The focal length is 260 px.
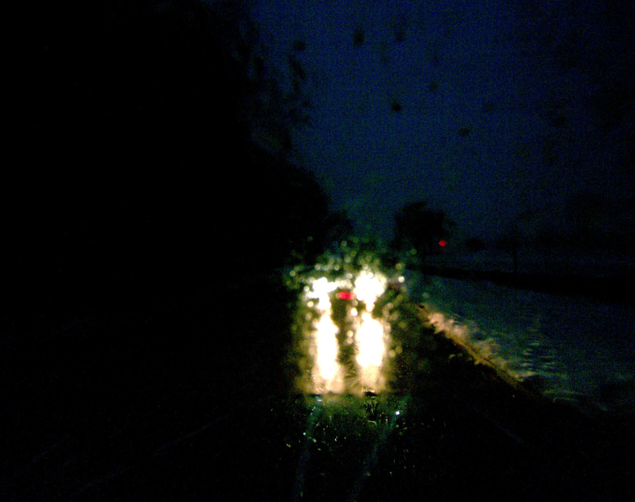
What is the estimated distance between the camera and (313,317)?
7.40 metres

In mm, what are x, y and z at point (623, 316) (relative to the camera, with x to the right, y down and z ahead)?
(6260, 1331, 5260)

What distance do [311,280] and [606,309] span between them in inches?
530

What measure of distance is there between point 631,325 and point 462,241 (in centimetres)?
2268

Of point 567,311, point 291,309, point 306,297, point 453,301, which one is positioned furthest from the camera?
point 306,297

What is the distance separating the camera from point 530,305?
641 centimetres

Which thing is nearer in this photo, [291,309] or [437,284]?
[291,309]

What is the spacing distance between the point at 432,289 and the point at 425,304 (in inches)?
107

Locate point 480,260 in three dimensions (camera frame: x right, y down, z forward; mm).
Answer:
(16197, 938, 25931)

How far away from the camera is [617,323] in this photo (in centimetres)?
469

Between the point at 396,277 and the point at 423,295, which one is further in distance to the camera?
the point at 396,277

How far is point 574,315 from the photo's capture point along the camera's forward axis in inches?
210

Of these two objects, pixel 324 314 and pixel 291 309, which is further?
pixel 291 309

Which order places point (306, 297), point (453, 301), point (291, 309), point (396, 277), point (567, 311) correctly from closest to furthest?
point (567, 311), point (453, 301), point (291, 309), point (306, 297), point (396, 277)

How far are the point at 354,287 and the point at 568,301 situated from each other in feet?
18.7

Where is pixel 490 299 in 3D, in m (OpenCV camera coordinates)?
(5.04, 1.42, 7.53)

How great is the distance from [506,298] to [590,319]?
262 cm

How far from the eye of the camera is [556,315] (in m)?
5.46

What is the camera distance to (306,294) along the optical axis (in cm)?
1173

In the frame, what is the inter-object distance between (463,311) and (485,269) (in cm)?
2030

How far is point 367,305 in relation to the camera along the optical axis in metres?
7.79

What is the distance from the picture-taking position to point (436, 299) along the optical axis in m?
8.10

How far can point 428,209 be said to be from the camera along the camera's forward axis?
42.8 metres
